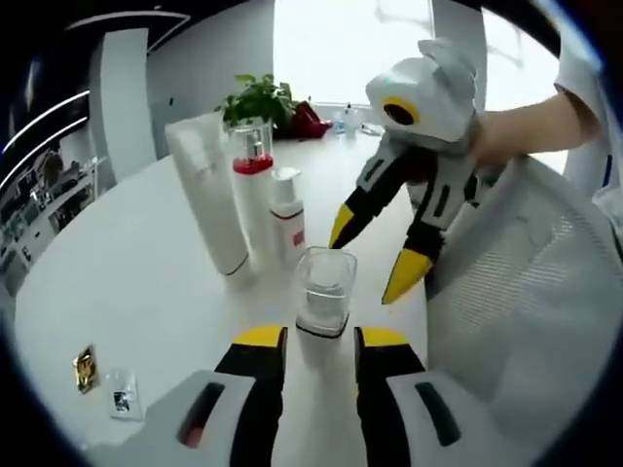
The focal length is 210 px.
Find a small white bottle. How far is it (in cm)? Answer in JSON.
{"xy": [286, 204], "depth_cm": 19.1}
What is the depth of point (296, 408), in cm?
12.4
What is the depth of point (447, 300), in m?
0.198
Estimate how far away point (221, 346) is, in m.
0.166
